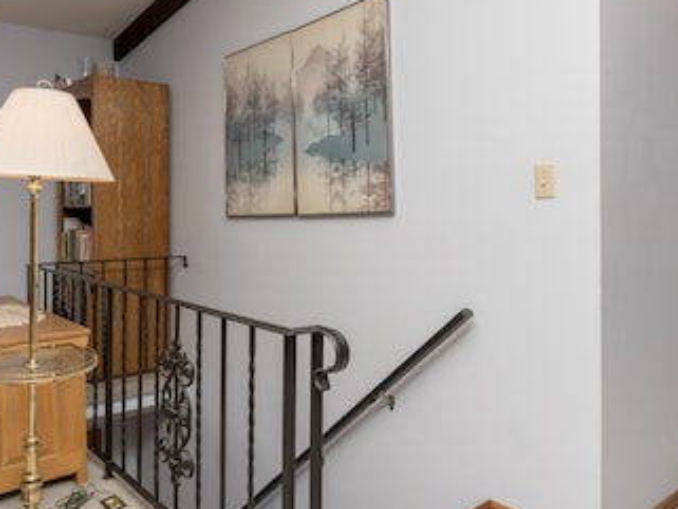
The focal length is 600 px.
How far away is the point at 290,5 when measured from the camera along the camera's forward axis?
3070 mm

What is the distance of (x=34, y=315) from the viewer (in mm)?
1863

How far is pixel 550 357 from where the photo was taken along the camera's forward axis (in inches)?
81.2

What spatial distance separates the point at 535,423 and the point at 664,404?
21.2 inches

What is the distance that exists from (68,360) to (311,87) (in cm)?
170

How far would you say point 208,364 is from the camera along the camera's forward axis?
3.89 meters

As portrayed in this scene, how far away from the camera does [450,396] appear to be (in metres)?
2.36

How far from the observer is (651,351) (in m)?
2.22

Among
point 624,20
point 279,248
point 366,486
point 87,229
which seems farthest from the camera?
point 87,229

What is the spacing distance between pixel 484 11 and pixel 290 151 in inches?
48.9

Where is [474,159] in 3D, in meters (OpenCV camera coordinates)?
(0.48, -0.35, 2.25)

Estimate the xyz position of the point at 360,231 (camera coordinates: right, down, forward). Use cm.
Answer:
(8, -11, 275)

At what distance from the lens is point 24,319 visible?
98.9 inches

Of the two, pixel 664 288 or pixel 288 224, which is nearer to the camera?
pixel 664 288

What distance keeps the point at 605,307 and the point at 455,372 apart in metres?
0.61

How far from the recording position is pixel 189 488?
396 cm

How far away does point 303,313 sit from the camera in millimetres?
3113

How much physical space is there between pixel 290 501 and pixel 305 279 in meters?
1.61

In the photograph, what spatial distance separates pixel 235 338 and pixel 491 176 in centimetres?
204

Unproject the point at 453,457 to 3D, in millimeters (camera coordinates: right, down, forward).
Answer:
(411, 751, 2366)

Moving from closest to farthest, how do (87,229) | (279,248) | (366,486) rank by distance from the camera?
(366,486) → (279,248) → (87,229)

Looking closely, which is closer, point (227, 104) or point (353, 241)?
point (353, 241)

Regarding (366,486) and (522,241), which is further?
(366,486)
